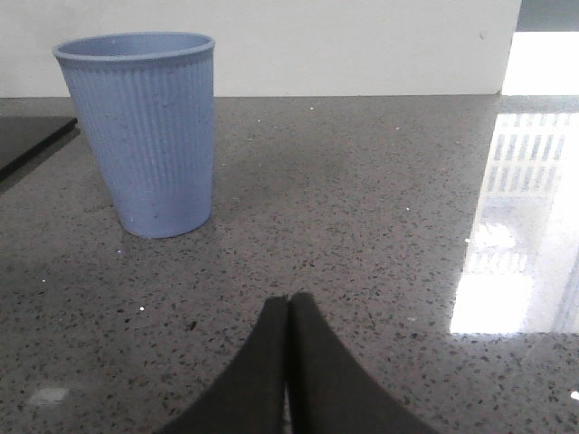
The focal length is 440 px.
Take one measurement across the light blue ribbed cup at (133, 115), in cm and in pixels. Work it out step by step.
Physical span ~ 12.3 cm
Edges: (133, 33), (133, 233)
Span in the image = 233 - 33 = 200 px
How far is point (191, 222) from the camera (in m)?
0.27
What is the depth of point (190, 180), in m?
0.26
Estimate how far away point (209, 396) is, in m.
0.07
